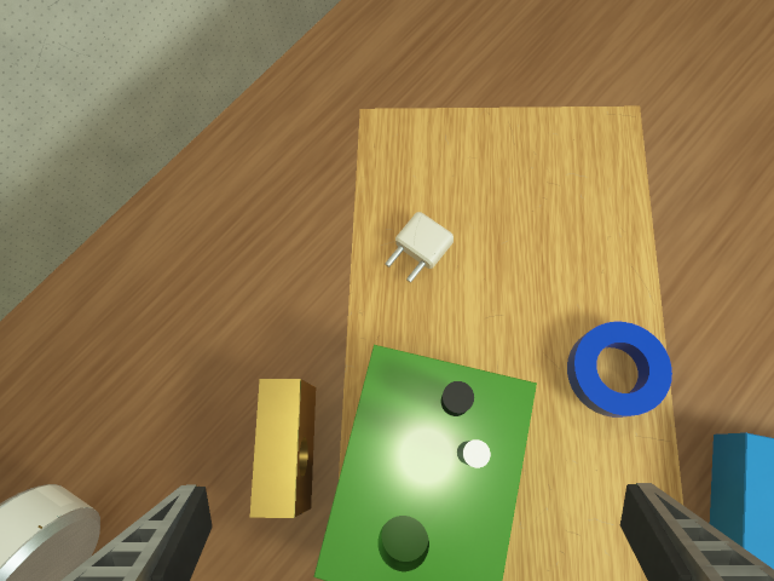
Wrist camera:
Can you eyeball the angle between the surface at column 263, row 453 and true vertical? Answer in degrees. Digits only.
90
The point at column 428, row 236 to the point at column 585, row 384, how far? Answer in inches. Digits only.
5.5
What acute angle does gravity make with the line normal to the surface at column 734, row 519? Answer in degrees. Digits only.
90
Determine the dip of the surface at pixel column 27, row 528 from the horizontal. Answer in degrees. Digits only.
47
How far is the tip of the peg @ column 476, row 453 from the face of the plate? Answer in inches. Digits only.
2.0
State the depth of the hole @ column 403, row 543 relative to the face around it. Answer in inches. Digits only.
1.0
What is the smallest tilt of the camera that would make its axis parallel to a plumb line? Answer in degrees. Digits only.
17
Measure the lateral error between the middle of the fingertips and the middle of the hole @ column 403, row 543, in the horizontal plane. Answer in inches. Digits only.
1.5
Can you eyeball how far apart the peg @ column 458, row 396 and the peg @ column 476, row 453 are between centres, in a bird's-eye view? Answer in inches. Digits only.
1.1
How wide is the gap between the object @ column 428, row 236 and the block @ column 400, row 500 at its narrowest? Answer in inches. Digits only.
2.2
